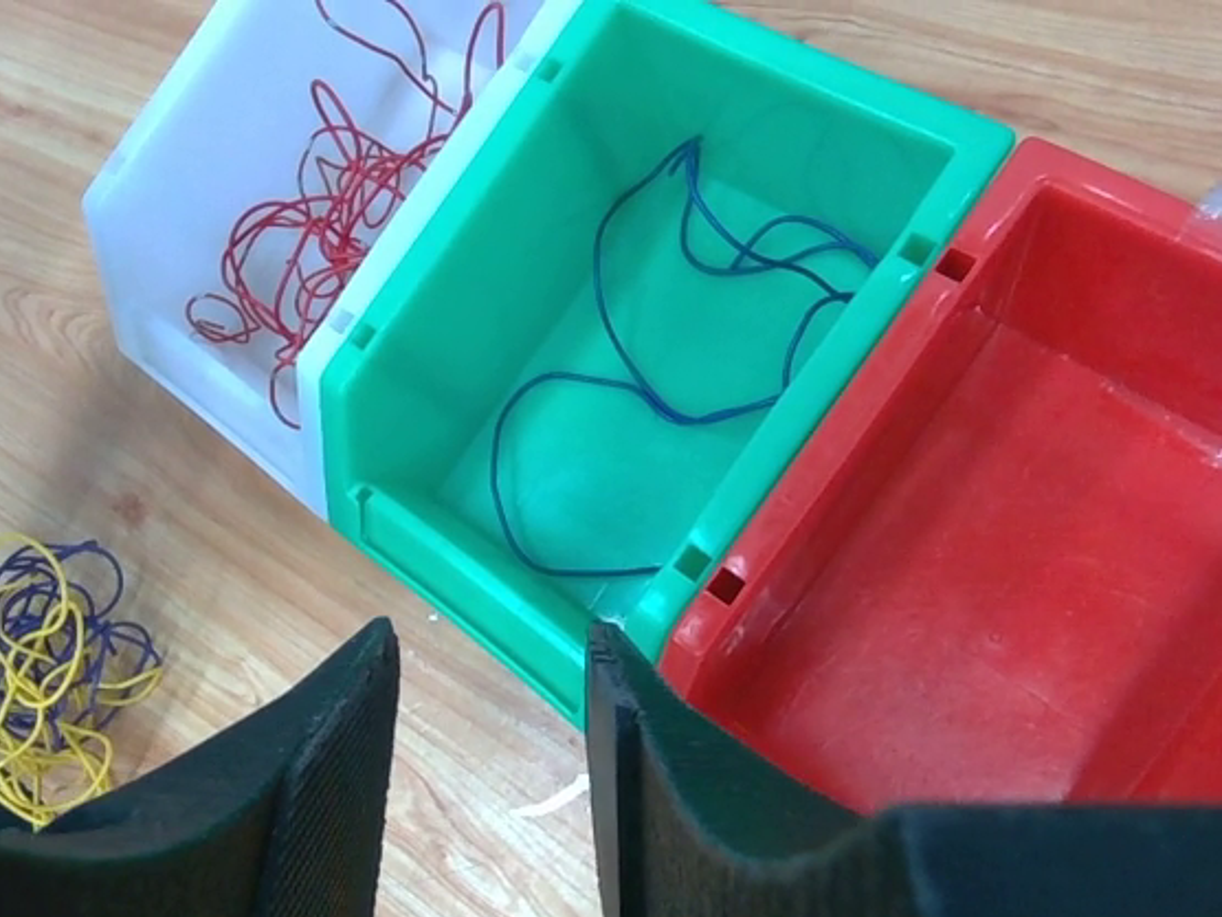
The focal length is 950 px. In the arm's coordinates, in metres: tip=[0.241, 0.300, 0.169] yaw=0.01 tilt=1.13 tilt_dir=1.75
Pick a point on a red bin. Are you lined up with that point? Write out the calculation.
Red bin: pixel (1104, 531)
Going straight down, the gripper lands at: (679, 699)
Error right in the image ≈ 0.120 m
Error up in the image ≈ 0.044 m
Image right, in the arm's axes = (cos(yaw), sin(yaw)) = (cos(0.01), sin(0.01)) = (1.000, 0.010)
Image up, in the arm's axes = (-sin(yaw), cos(yaw)) = (-0.010, 1.000)
Move = error right × image right + error up × image up = 0.120 × (1.000, 0.010) + 0.044 × (-0.010, 1.000) = (0.120, 0.045) m
Goal = tip + move = (0.241, 0.300) + (0.120, 0.045) = (0.361, 0.345) m
Distance to move = √(0.120² + 0.045²) = 0.128 m
Lined up (within 0.02 m)? 0.128 ≥ 0.02, so no
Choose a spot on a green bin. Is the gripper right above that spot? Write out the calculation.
Green bin: pixel (456, 539)
Going straight down, the gripper lands at: (679, 699)
Error right in the image ≈ -0.059 m
Error up in the image ≈ 0.045 m
Image right, in the arm's axes = (cos(yaw), sin(yaw)) = (cos(0.01), sin(0.01)) = (1.000, 0.010)
Image up, in the arm's axes = (-sin(yaw), cos(yaw)) = (-0.010, 1.000)
Move = error right × image right + error up × image up = -0.059 × (1.000, 0.010) + 0.045 × (-0.010, 1.000) = (-0.059, 0.044) m
Goal = tip + move = (0.241, 0.300) + (-0.059, 0.044) = (0.182, 0.344) m
Distance to move = √((-0.059)² + 0.044²) = 0.074 m
Lined up (within 0.02 m)? 0.074 ≥ 0.02, so no
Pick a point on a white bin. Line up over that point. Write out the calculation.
White bin: pixel (159, 133)
Going straight down, the gripper lands at: (679, 699)
Error right in the image ≈ -0.151 m
Error up in the image ≈ 0.180 m
Image right, in the arm's axes = (cos(yaw), sin(yaw)) = (cos(0.01), sin(0.01)) = (1.000, 0.010)
Image up, in the arm's axes = (-sin(yaw), cos(yaw)) = (-0.010, 1.000)
Move = error right × image right + error up × image up = -0.151 × (1.000, 0.010) + 0.180 × (-0.010, 1.000) = (-0.153, 0.178) m
Goal = tip + move = (0.241, 0.300) + (-0.153, 0.178) = (0.088, 0.478) m
Distance to move = √((-0.153)² + 0.178²) = 0.235 m
Already lined up (within 0.02 m)? 0.235 ≥ 0.02, so no
